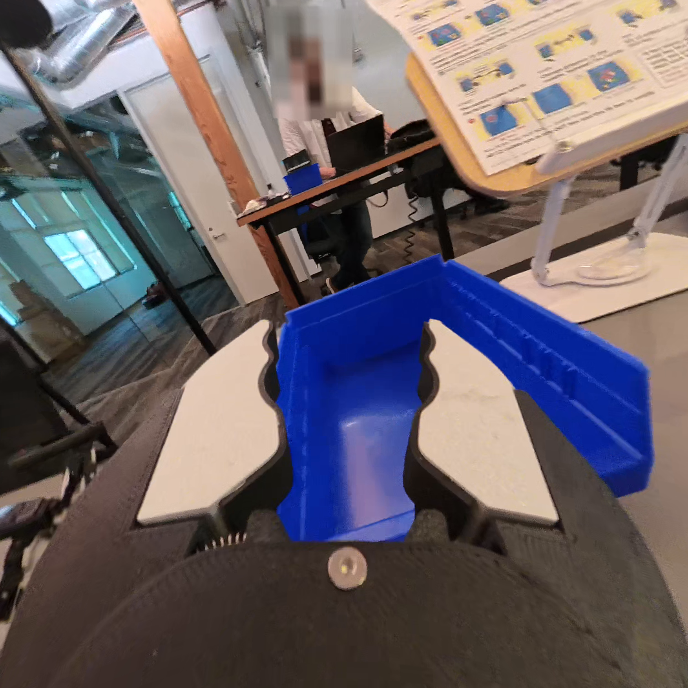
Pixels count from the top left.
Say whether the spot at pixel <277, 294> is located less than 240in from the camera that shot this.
Yes.
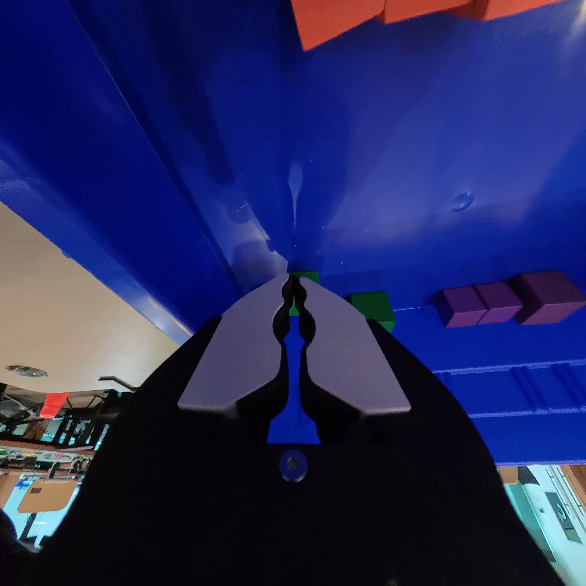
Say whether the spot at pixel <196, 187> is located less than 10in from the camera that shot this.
Yes.
